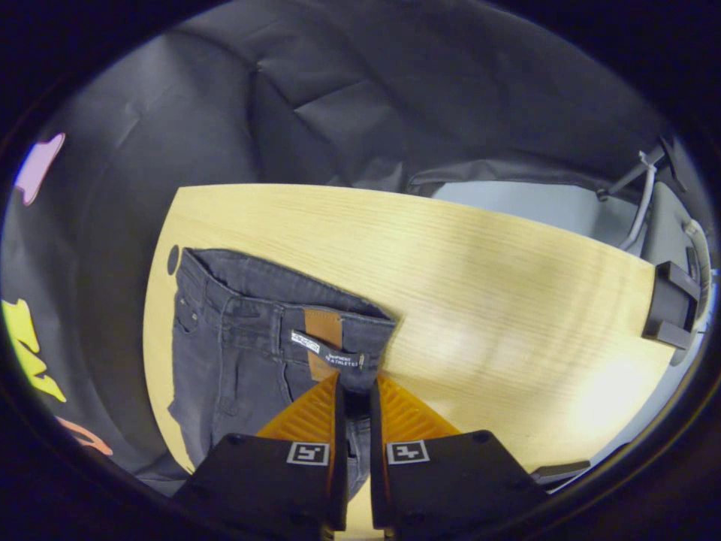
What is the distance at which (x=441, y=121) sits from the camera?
22.73 inches

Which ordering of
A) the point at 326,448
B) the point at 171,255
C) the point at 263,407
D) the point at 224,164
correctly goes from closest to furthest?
the point at 326,448
the point at 263,407
the point at 171,255
the point at 224,164

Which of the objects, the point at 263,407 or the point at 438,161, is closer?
the point at 263,407

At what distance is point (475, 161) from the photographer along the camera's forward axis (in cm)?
74.5

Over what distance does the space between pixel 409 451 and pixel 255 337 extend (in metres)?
0.148

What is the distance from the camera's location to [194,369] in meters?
0.204

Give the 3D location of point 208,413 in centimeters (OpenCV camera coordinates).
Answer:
(-17.0, 18.1, 18.3)

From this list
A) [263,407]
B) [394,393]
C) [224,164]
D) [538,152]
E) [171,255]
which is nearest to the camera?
[394,393]

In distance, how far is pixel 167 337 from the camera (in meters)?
0.292

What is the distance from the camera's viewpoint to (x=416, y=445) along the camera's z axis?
6.0cm

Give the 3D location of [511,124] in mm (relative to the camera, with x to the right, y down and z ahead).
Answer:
(473, -520, 499)

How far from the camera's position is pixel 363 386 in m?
0.121

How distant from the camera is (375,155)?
0.777m

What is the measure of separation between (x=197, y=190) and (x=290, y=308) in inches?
12.86

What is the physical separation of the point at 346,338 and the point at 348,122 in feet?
2.457

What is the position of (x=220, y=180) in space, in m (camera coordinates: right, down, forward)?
(-0.342, -0.254, 0.482)

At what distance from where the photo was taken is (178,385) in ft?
0.730

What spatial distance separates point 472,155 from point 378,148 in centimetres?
34.3

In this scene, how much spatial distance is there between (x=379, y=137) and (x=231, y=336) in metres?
0.785

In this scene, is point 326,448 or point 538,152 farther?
point 538,152

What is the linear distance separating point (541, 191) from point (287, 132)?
943 mm

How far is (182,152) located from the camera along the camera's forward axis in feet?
1.213

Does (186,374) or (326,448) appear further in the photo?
(186,374)
